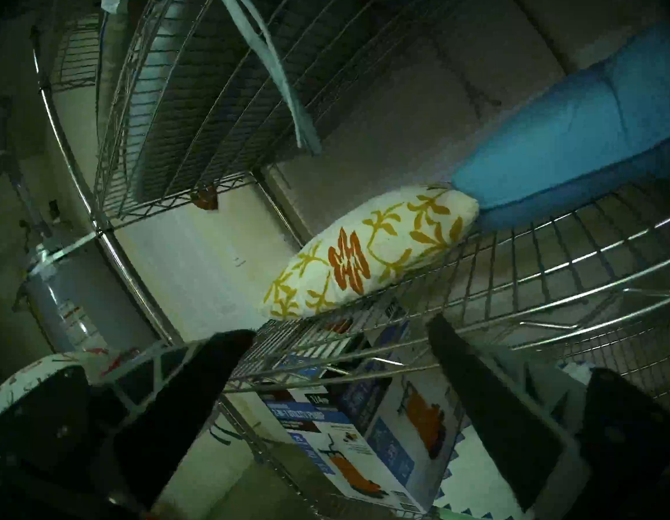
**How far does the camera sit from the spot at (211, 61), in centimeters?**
I'd estimate 31.3 centimeters.

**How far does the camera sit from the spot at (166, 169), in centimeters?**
I'd estimate 48.0 centimeters.

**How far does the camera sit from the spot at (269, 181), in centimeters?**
I'd estimate 94.4 centimeters.

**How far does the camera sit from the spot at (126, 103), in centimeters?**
I'd estimate 25.7 centimeters.

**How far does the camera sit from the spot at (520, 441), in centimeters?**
I'd estimate 6.2 centimeters.

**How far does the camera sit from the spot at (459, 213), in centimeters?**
I'd estimate 25.4 centimeters.

